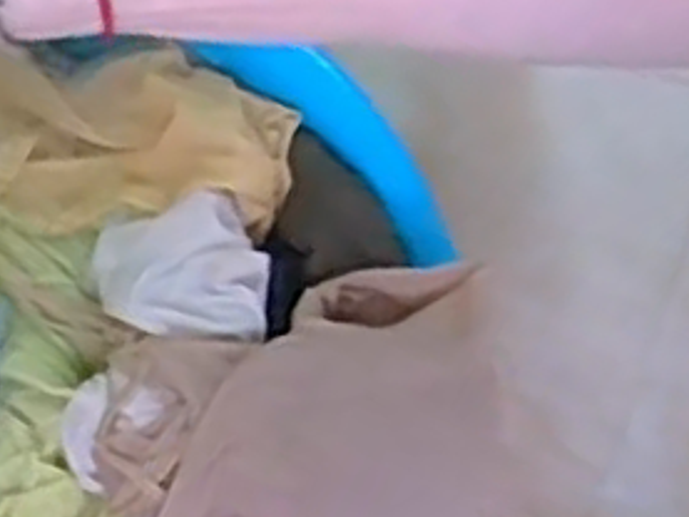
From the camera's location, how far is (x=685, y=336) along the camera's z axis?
2.907ft

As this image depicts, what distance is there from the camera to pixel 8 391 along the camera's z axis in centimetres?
66.7

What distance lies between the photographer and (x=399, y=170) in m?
0.699

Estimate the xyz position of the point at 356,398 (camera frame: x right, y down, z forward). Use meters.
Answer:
(0.005, 0.062, 0.635)

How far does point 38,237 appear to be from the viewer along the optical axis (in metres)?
0.692

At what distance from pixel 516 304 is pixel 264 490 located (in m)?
0.290

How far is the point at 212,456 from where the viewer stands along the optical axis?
616mm

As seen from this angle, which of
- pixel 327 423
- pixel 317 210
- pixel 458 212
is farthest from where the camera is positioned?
pixel 458 212

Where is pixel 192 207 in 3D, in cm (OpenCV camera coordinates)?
(-7.1, -2.4, 67.4)

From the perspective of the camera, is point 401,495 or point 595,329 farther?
point 595,329

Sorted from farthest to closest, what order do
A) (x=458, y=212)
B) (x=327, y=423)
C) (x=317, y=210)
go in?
(x=458, y=212) → (x=317, y=210) → (x=327, y=423)

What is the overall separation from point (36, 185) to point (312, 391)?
183mm

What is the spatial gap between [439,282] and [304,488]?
111mm

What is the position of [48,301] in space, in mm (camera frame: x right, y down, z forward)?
(-142, 21, 683)

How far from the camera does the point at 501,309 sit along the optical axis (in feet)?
2.853

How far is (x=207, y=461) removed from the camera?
2.018 ft

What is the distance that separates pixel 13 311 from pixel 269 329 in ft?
0.427

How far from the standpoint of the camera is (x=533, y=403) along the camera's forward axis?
87.4 cm

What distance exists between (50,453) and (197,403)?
83mm

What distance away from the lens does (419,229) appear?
0.703 metres

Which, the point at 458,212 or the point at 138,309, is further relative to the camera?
the point at 458,212

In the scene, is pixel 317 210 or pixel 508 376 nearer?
pixel 317 210

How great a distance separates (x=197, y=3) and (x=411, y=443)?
333 millimetres
